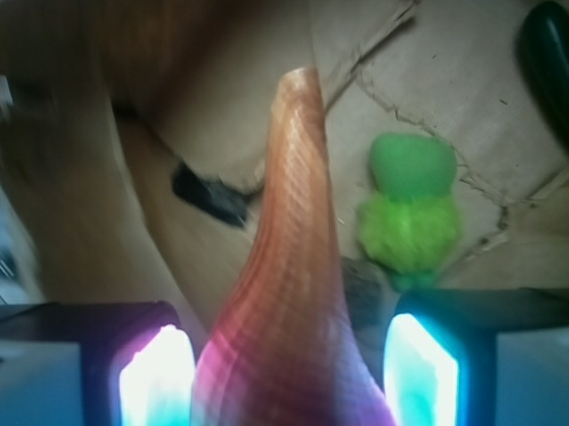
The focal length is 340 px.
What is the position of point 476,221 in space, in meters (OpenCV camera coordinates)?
(0.092, 0.004, 0.160)

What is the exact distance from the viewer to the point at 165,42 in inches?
6.86

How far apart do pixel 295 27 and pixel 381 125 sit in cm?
6.5

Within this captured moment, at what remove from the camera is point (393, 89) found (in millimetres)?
161

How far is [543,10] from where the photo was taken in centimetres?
13.0

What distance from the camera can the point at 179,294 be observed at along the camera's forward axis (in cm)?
13.3

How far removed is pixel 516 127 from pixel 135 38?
19.0 cm

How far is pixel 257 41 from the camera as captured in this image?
0.556 feet

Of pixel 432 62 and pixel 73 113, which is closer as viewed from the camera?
pixel 73 113

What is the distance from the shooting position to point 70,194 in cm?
11.0

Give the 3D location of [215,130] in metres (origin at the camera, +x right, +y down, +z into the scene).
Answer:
(-0.037, -0.044, 0.177)

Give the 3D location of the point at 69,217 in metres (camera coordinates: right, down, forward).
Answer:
(-0.072, 0.001, 0.107)

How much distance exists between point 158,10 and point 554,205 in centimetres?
21.2

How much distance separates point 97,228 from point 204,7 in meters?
0.132

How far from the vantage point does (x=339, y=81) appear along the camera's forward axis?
16.3cm

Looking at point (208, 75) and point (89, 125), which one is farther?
point (208, 75)

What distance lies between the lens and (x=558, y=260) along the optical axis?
0.497 feet

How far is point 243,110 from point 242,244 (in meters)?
0.071

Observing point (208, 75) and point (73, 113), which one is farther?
point (208, 75)

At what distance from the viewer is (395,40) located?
15.8 cm

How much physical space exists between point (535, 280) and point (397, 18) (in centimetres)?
14.1
